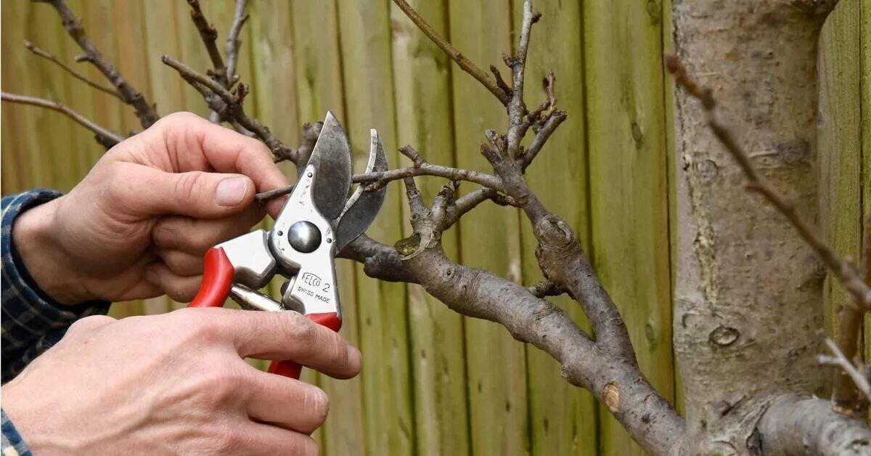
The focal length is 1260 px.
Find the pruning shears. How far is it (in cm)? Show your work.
Pixel: (300, 241)
Edge pixels: (248, 308), (376, 133)
Apparent span = sqrt((376 - 248)^2 + (308 - 133)^2) = 217 px
True span ≈ 11.5 cm
Distance from the camera = focal length * true span / apparent span = 1260 * 11.5 / 217 = 66.8 cm
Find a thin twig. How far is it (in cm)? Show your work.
Pixel: (427, 172)
Edge pixels: (353, 177), (501, 181)
Apparent span = sqrt((501 - 353)^2 + (181 - 177)^2) = 148 px
True span ≈ 7.3 cm
Distance from the camera = focal length * true span / apparent span = 1260 * 7.3 / 148 = 62.1 cm
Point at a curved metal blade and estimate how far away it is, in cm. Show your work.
Pixel: (362, 199)
Edge pixels: (340, 251), (377, 131)
Apparent span = sqrt((377 - 340)^2 + (251 - 131)^2) = 126 px
True span ≈ 6.8 cm
Distance from the camera = focal length * true span / apparent span = 1260 * 6.8 / 126 = 68.0 cm
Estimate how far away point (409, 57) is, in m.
0.975
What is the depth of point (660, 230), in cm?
80.3
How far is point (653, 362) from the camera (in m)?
0.823
